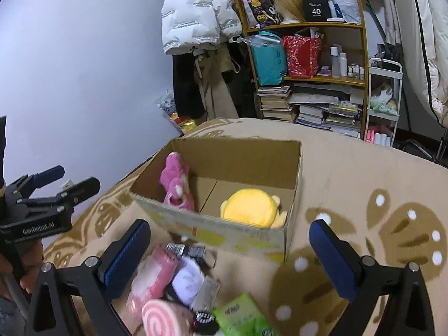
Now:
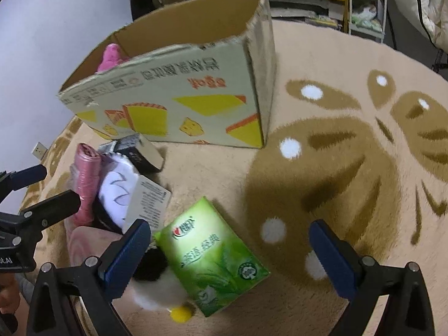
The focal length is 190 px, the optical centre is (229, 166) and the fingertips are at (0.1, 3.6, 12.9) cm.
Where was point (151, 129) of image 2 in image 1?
[210, 241]
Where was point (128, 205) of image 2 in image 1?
[195, 292]
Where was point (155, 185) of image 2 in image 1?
[212, 280]
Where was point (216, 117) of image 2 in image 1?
[259, 248]
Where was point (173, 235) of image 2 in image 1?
[225, 313]
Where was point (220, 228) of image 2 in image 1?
[254, 311]
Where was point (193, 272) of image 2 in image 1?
[236, 333]
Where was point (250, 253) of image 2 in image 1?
[269, 324]
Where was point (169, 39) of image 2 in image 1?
[222, 161]
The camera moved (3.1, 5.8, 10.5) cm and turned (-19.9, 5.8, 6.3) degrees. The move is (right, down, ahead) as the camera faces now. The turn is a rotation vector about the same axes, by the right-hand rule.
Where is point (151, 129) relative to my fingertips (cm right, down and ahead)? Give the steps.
In image 1: (210, 241)
Lens distortion: too large to triangulate
Depth ≈ 18.4 cm
Right of the camera ≈ -8.1 cm
Down from the camera ≈ -3.8 cm
From the fingertips = (right, down, depth) − fingertips = (-8.1, -3.8, 18.4) − (0.1, 3.6, 12.9) = (-8.2, -7.4, 5.5) cm
Between the fingers? no
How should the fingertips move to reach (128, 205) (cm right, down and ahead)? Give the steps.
In image 1: (195, 292)
Lens distortion: too large to triangulate
Depth ≈ 13.1 cm
Right of the camera ≈ -7.9 cm
Down from the camera ≈ 3.0 cm
From the fingertips = (right, down, depth) − fingertips = (-7.9, 3.0, 13.1) − (0.1, 3.6, 12.9) = (-8.0, -0.6, 0.2) cm
Between the fingers? no
